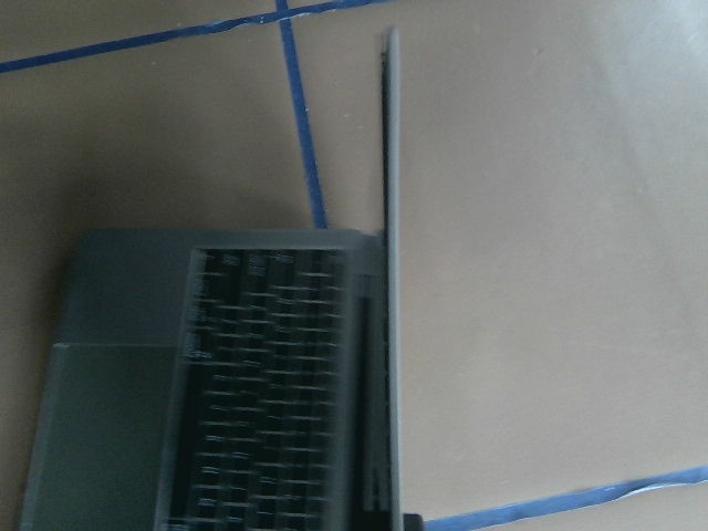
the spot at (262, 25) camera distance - 43 centimeters.
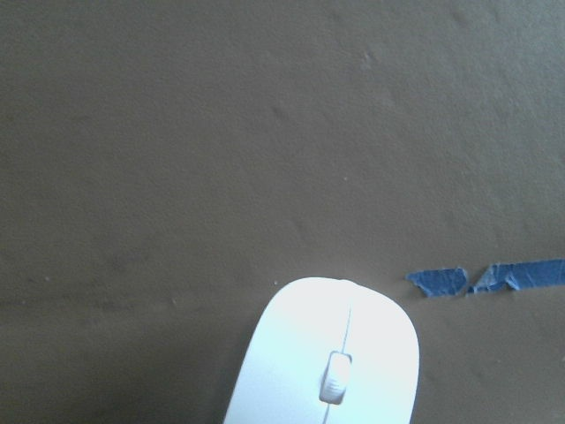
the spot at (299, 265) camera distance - 14 centimeters.
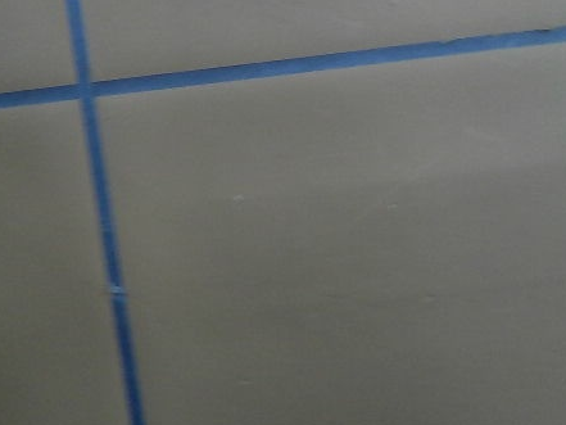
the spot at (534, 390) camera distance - 40 centimeters.
